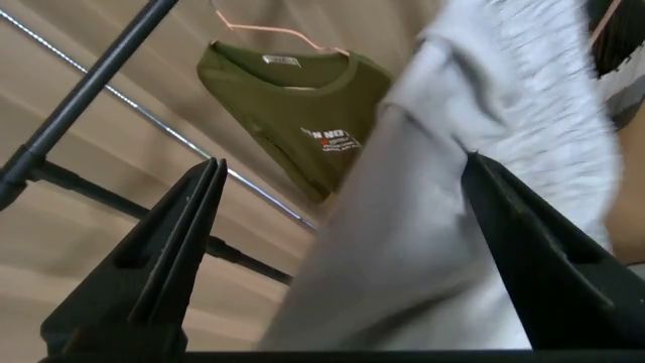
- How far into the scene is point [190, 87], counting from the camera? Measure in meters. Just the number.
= 0.624
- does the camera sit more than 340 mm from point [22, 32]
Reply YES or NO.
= YES.
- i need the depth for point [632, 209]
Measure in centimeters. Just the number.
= 93.8
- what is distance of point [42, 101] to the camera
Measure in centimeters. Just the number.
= 48.6
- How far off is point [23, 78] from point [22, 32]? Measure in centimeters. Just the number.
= 6.1
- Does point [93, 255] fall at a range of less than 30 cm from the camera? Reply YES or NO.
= NO.
